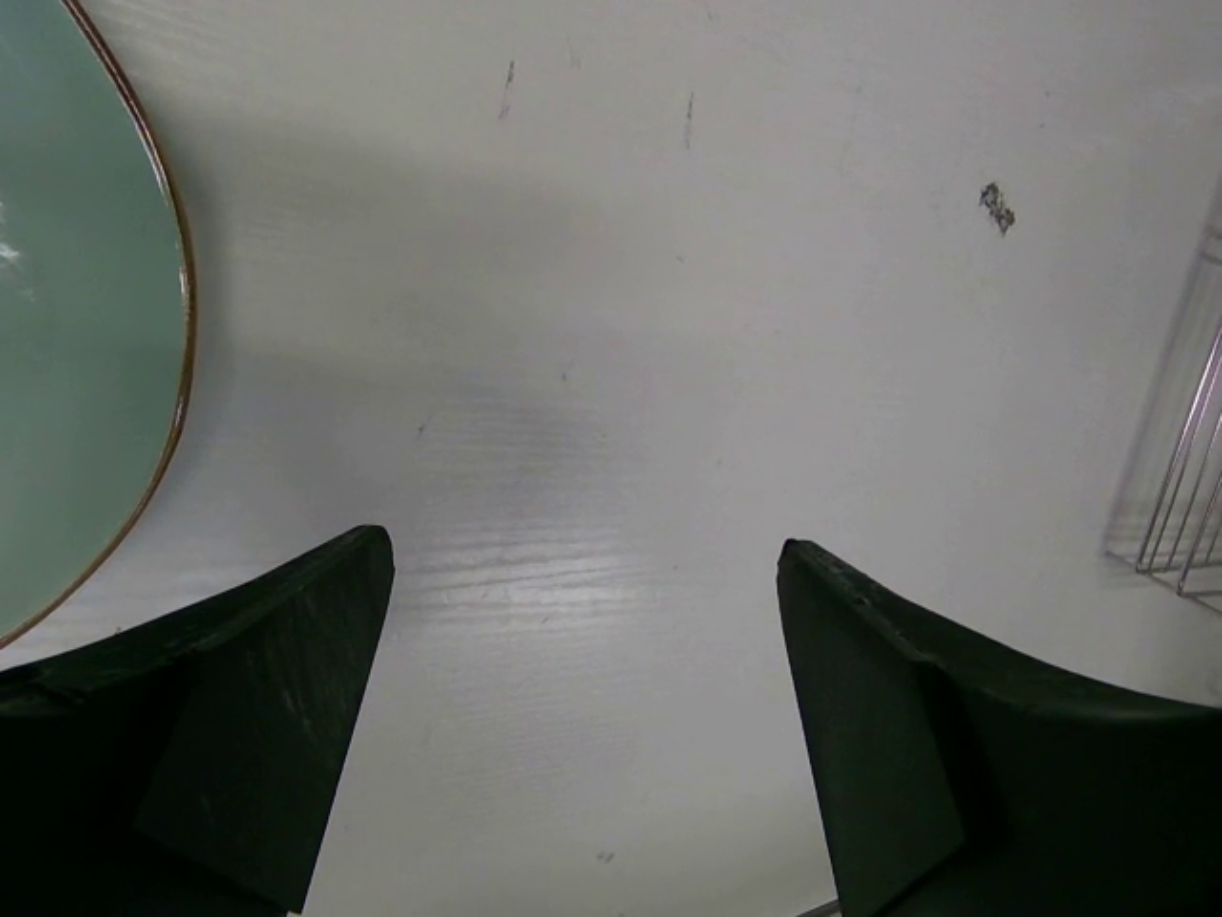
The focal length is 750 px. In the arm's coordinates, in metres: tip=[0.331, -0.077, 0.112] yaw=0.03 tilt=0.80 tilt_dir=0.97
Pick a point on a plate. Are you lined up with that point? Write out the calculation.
Plate: at (96, 249)
Where the gripper would land, going straight down: (426, 446)
Offset right in the image ≈ -0.077 m
Offset up in the image ≈ 0.057 m
Image right, in the arm's axes = (cos(yaw), sin(yaw)) = (cos(0.03), sin(0.03)) = (1.000, 0.030)
Image up, in the arm's axes = (-sin(yaw), cos(yaw)) = (-0.030, 1.000)
Move = offset right × image right + offset up × image up = -0.077 × (1.000, 0.030) + 0.057 × (-0.030, 1.000) = (-0.079, 0.055) m
Target = tip + move = (0.331, -0.077) + (-0.079, 0.055) = (0.252, -0.022) m
Distance to move = √((-0.079)² + 0.055²) = 0.096 m
Lined up (within 0.02 m)? 0.096 ≥ 0.02, so no
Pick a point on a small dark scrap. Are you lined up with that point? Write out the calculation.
Small dark scrap: at (990, 195)
Where the gripper would land, going straight down: (426, 446)
Offset right in the image ≈ 0.259 m
Offset up in the image ≈ 0.086 m
Image right, in the arm's axes = (cos(yaw), sin(yaw)) = (cos(0.03), sin(0.03)) = (1.000, 0.030)
Image up, in the arm's axes = (-sin(yaw), cos(yaw)) = (-0.030, 1.000)
Move = offset right × image right + offset up × image up = 0.259 × (1.000, 0.030) + 0.086 × (-0.030, 1.000) = (0.256, 0.094) m
Target = tip + move = (0.331, -0.077) + (0.256, 0.094) = (0.587, 0.017) m
Distance to move = √(0.256² + 0.094²) = 0.273 m
Lined up (within 0.02 m)? 0.273 ≥ 0.02, so no
